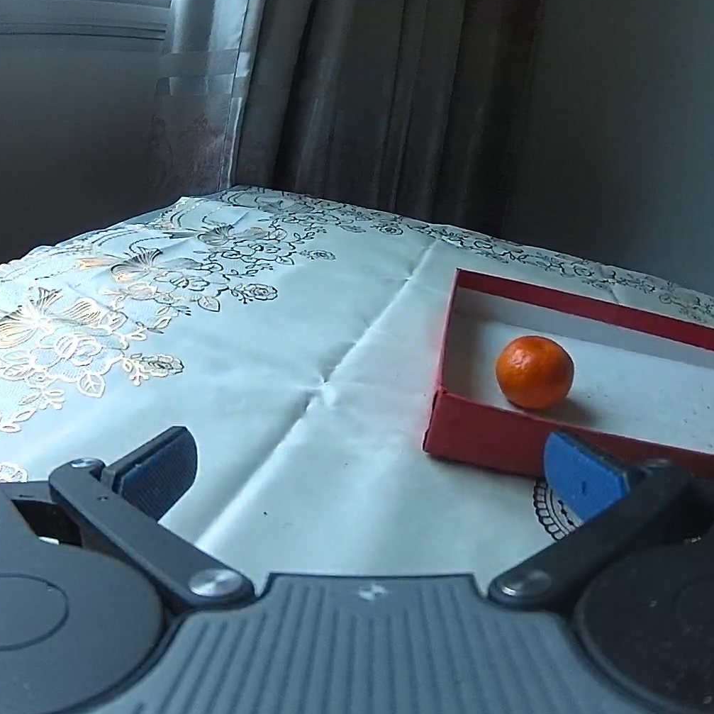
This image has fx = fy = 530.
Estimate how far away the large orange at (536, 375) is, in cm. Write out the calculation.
True size ≈ 4.2 cm
Edges: (518, 337), (551, 405)
Size in pixels = √((551 − 518)² + (405 − 337)²) = 76 px
Distance from the camera = focal length × true size / size in pixels = 530 × 4.2 / 76 = 29.3 cm
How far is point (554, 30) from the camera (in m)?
1.170
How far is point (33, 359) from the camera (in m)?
0.247
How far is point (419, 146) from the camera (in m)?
0.985
